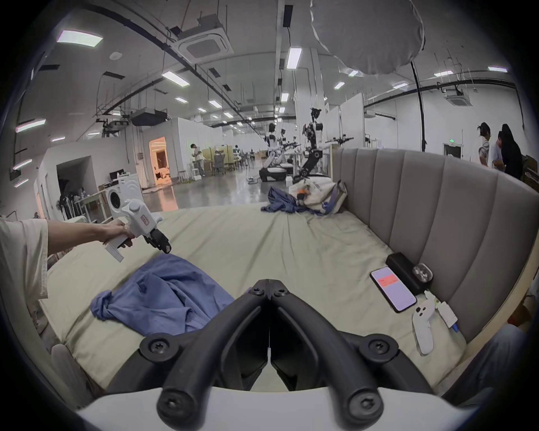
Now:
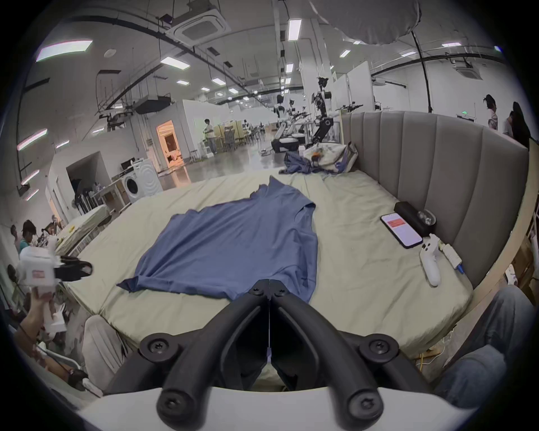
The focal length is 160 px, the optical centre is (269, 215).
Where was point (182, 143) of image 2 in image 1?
[172, 161]
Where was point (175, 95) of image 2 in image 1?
[172, 112]
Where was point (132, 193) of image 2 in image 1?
[114, 208]
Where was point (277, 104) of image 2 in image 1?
[269, 132]
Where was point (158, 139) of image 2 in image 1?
[149, 154]
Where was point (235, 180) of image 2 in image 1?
[215, 214]
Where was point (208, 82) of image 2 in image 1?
[205, 103]
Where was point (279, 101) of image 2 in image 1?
[271, 129]
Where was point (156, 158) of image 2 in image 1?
[144, 173]
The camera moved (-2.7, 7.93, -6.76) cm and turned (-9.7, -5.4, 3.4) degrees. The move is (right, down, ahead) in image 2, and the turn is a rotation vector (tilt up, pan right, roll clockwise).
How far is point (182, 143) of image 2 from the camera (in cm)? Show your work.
Same point in image 1: (172, 161)
Lens distortion: too large to triangulate
Estimated depth ≈ 608.3 cm
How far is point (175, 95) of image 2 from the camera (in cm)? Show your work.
Same point in image 1: (172, 112)
Lens distortion: too large to triangulate
Estimated depth ≈ 518.6 cm
